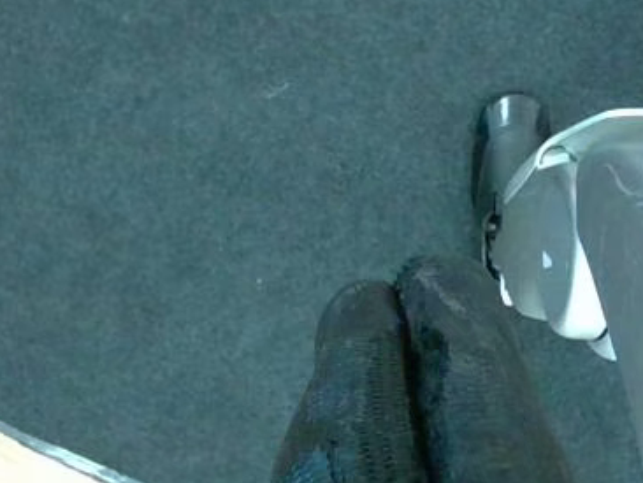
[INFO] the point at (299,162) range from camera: 67.1 cm.
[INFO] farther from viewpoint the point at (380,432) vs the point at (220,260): The point at (220,260).
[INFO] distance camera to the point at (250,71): 66.4 cm.
